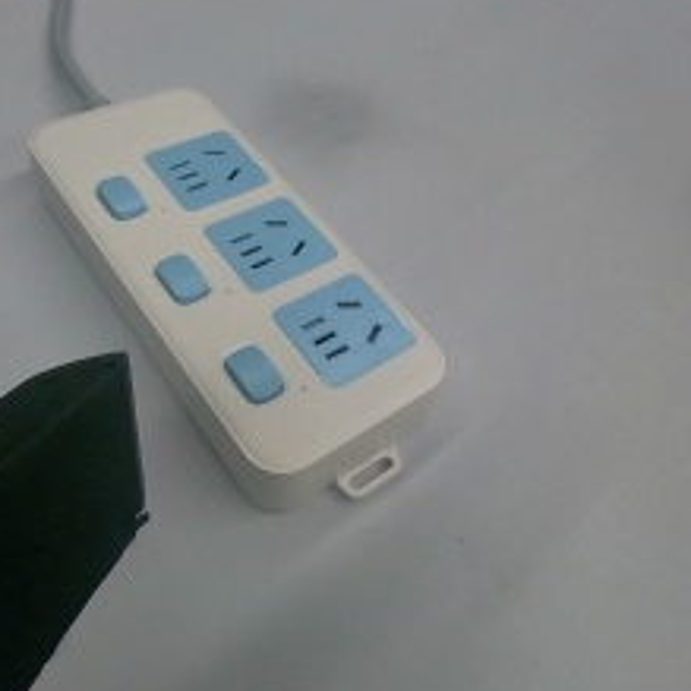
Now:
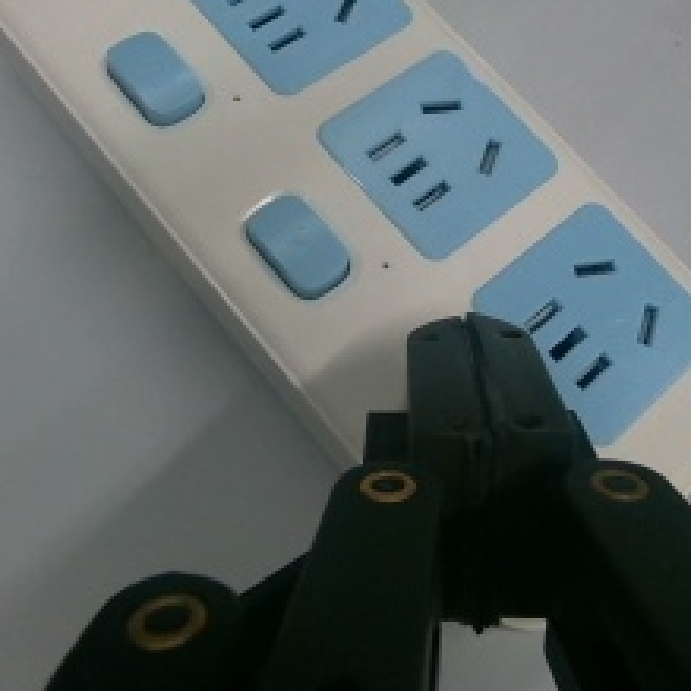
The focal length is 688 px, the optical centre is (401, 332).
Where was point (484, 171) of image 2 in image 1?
[294, 254]
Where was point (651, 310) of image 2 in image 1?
[378, 327]
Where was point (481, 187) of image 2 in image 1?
[290, 261]
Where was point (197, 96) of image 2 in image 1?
[142, 207]
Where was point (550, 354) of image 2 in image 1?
[313, 342]
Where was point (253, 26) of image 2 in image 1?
[180, 179]
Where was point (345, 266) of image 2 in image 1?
[205, 290]
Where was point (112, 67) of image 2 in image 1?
[99, 191]
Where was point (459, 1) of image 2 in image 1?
[318, 186]
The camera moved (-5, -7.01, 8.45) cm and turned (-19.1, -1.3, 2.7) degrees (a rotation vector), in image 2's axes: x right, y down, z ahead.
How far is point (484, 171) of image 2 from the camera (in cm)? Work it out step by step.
Same point in image 1: (294, 254)
Lens distortion: small
With the camera's turn undone = (294, 254) rotated by (19.1, 1.3, -2.7) degrees = (291, 9)
Disparity in x = 291 - 484 = -193 px
Pixels from centre = 291 - 401 = -110 px
Depth = (focal length × move right - pixels from centre × move ahead) / disparity = (688 × (-5) - (-110) × 8.45) / (-193) = (-3440 - (-929.5)) / (-193) = -2510.5 / (-193) = 13.0 cm
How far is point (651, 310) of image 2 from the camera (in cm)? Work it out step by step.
Same point in image 1: (378, 327)
Lens distortion: small
With the camera's turn undone = (378, 327) rotated by (19.1, 1.3, -2.7) degrees = (387, 89)
Disparity in x = 387 - 651 = -264 px
Pixels from centre = 387 - 401 = -14 px
Depth = (focal length × move right - pixels from centre × move ahead) / disparity = (688 × (-5) - (-14) × 8.45) / (-264) = (-3440 - (-118.3)) / (-264) = -3321.7 / (-264) = 12.6 cm
